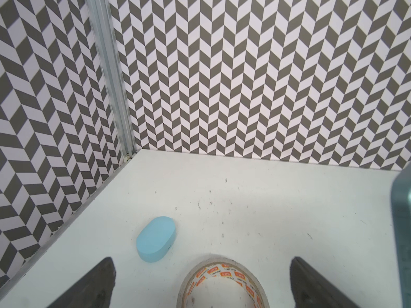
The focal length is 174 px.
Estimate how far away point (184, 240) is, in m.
0.265
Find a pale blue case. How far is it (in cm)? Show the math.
Position in the image: (156, 235)
Edge pixels: (143, 229), (169, 248)
Apparent size = sqrt((169 - 143)^2 + (248 - 229)^2) = 32 px
True size ≈ 4.4 cm
Depth = focal length * true size / apparent size = 174 * 4.4 / 32 = 23.9 cm
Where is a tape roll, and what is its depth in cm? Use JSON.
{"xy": [225, 266], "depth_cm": 21.3}
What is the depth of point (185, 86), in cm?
44.1
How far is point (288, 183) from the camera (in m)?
0.384
